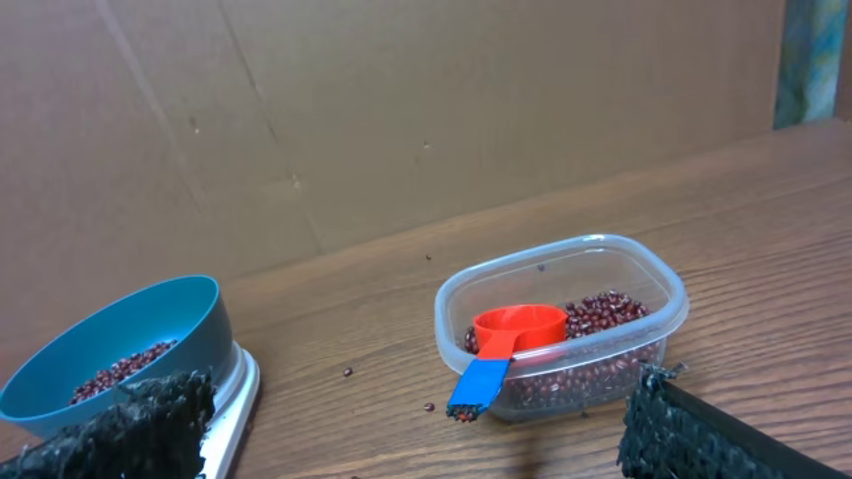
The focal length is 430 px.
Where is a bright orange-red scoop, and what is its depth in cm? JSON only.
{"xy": [530, 334], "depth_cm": 27.8}
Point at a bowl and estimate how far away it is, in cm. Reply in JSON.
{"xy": [173, 310], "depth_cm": 42.9}
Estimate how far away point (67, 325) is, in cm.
68.1
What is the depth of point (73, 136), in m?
0.570
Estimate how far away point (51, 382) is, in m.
0.362
